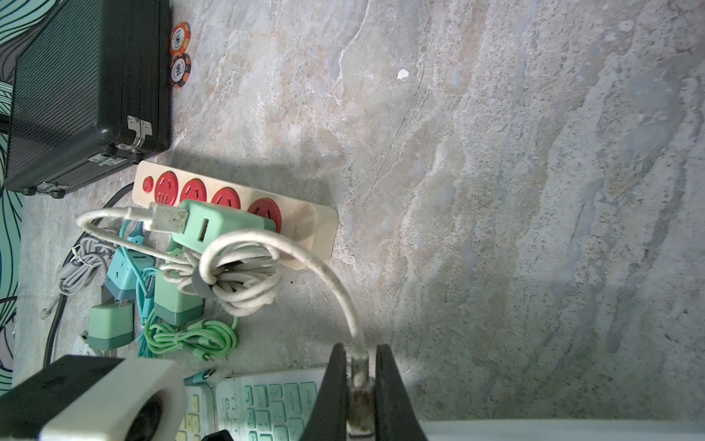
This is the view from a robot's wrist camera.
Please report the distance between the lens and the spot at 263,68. About 0.250 m
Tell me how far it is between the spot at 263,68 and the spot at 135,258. About 0.244 m
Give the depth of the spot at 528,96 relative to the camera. About 0.152 m
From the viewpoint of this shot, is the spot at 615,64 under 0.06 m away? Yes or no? No
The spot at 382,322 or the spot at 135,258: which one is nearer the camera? The spot at 382,322
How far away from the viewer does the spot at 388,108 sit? About 0.190 m
